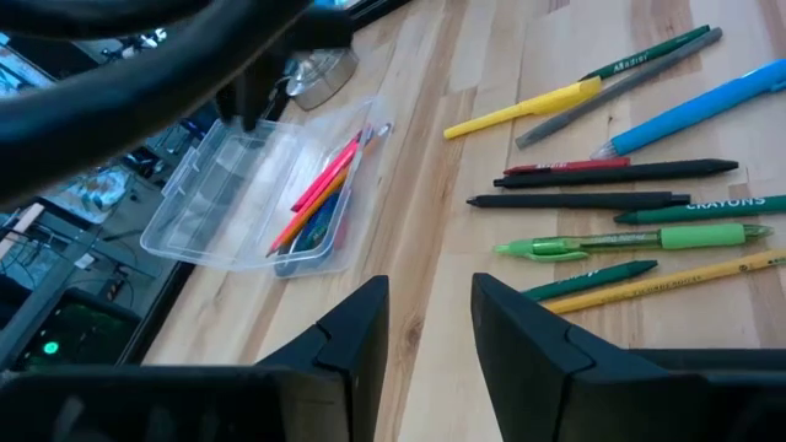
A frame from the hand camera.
The off-center distance of the black pen seen at <696, 167> from the gripper centerline is 16.1 centimeters right.
The side of the gripper that the yellow pencil seen at <754, 259> is on is the right.
In the pointing direction, the distance still to close between the jaws and the black pen seen at <696, 167> is 12.7 centimeters.
To line the gripper up with the orange pencil seen at <307, 213>, it needs to move 10.5 centimeters left.
In the wrist view, the vertical jog that puts the tool tip in line with the black pen seen at <696, 167> is 0.9 centimeters up.
